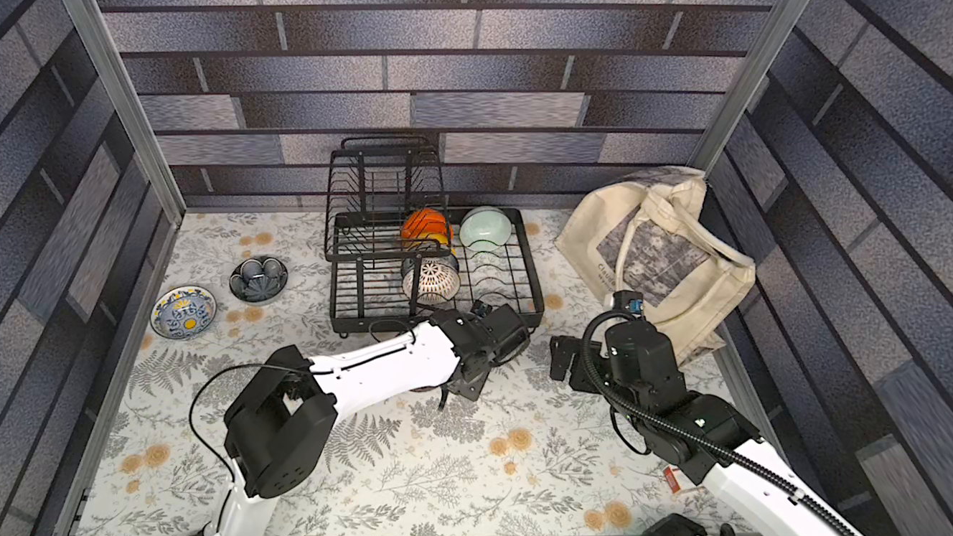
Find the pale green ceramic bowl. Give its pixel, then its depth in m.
(487, 227), 1.154 m
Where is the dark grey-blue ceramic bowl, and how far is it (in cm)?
(261, 278), 108.5 cm
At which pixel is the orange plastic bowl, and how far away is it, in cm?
(417, 222), 114.2 cm
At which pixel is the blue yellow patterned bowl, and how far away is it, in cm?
(188, 311), 104.6 cm
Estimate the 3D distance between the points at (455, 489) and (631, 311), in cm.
40.5
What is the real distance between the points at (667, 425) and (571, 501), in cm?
37.3
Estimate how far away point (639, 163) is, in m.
1.191
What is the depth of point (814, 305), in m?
0.854
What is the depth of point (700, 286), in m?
0.981
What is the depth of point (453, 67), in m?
1.008
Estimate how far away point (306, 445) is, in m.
0.480
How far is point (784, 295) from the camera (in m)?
0.920
